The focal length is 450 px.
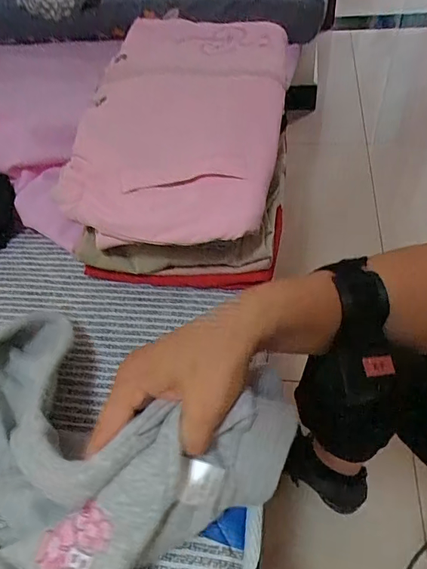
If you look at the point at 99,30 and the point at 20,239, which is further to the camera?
the point at 99,30

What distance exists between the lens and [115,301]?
18.25 inches

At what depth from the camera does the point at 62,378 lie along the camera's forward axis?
1.337ft

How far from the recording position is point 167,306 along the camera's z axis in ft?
1.482

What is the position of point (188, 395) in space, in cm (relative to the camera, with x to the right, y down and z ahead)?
(-1.4, 6.3, 25.3)

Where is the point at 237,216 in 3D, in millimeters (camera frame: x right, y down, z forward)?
(20, -58, 382)

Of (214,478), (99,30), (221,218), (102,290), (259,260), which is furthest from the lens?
(99,30)

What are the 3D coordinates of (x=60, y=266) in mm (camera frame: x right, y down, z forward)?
(-172, -21, 503)

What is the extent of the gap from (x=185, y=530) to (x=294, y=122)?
1.298 m

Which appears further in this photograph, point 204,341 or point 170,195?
point 170,195

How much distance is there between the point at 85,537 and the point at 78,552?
10mm

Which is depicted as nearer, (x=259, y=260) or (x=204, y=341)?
(x=204, y=341)

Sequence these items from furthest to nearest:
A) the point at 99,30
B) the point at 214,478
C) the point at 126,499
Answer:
1. the point at 99,30
2. the point at 214,478
3. the point at 126,499

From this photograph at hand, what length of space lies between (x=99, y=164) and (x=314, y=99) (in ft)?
4.399

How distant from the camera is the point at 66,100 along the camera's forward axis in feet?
2.765

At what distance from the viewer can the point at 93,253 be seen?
17.44 inches

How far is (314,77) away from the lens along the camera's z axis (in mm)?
1458

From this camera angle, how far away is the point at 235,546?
0.315 metres

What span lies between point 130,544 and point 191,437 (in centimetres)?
6.6

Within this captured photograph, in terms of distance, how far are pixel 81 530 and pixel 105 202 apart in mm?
263

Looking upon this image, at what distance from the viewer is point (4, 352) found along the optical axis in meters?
0.402

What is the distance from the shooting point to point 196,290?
458mm

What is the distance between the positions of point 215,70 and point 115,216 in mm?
220
